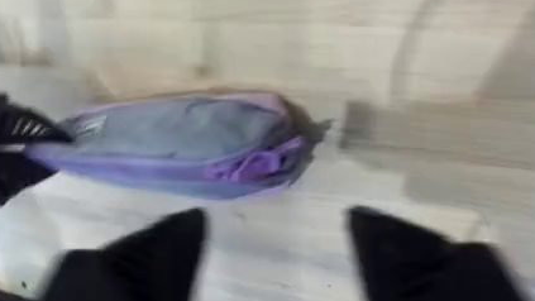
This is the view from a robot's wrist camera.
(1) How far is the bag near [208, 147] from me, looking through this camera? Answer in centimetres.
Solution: 30.1 centimetres
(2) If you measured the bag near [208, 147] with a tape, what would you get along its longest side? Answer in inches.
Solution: 8.6 inches
